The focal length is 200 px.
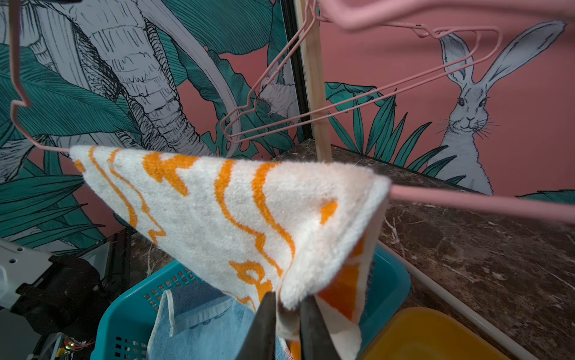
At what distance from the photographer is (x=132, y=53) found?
0.505m

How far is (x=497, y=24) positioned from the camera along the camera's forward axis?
1.127 feet

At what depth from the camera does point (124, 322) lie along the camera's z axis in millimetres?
290

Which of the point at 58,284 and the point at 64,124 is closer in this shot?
the point at 58,284

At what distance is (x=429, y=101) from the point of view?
0.473 meters

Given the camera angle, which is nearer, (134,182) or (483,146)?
(134,182)

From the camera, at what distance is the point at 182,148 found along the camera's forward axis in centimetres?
64.2

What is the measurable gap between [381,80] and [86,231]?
0.922m

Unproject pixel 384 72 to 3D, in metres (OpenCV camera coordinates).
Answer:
(0.262, -0.274, 0.526)

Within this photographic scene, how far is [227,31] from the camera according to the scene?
60.2 centimetres

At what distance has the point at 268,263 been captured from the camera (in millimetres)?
122

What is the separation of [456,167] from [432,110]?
141mm

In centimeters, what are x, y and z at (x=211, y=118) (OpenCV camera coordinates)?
(-24.1, -20.4, 65.8)

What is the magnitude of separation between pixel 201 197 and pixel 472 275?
41.8cm

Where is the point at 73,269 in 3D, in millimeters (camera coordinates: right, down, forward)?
(-350, 130, 332)

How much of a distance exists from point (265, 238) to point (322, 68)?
11.79 inches

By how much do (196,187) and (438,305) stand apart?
14.43 inches

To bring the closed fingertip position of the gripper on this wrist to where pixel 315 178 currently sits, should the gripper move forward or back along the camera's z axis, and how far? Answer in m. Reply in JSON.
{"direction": "back", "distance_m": 0.020}

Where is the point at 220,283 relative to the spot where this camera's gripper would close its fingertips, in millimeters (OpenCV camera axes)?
(-60, 33, 89)

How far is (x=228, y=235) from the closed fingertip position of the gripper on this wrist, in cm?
5.4

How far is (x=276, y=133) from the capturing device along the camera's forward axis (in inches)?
32.34

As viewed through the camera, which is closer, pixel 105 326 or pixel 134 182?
pixel 134 182

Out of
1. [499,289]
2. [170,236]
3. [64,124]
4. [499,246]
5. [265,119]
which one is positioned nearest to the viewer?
[170,236]

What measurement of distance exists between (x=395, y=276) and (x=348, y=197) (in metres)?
0.221

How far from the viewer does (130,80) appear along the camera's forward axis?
1.705ft

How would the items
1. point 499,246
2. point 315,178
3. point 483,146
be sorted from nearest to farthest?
point 315,178, point 499,246, point 483,146

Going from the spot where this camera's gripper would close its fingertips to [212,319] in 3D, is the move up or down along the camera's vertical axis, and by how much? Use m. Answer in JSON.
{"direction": "down", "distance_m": 0.155}
